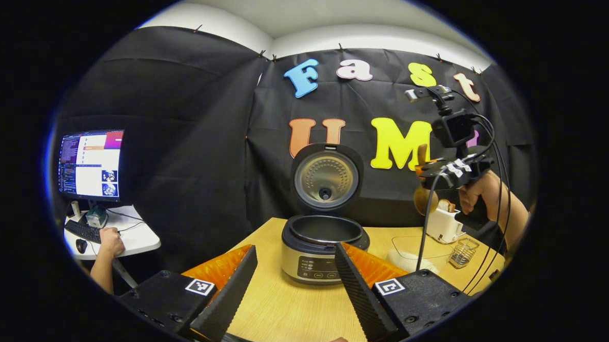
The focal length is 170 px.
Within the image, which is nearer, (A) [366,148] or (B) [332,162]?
(B) [332,162]

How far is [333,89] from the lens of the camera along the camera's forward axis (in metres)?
0.86

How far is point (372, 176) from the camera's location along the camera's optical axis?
0.74 meters

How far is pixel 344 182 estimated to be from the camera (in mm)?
466

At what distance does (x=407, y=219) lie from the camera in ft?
2.25

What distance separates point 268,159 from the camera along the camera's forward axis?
2.958 ft

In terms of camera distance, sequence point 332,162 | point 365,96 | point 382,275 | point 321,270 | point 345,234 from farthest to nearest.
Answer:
point 365,96
point 332,162
point 345,234
point 321,270
point 382,275

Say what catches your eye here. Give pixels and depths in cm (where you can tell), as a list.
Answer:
- monitor (91,163)
- clear container (409,250)
- wooden table (291,309)
- small wire basket (463,252)
- rice cooker (317,248): 27.7 cm
- white holder (444,225)

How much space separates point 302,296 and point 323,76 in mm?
1203

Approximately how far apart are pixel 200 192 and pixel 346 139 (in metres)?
0.83

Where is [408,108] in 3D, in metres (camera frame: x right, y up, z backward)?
(0.545, 0.380, -0.669)

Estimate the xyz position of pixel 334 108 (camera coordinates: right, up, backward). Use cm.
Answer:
(16.9, 40.0, -85.0)

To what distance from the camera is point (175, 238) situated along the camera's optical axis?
1.882 ft

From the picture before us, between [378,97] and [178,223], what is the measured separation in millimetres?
1305

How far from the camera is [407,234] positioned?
59.3cm

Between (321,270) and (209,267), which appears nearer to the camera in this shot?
(209,267)

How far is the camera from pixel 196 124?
2.271ft

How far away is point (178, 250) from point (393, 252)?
101.0cm
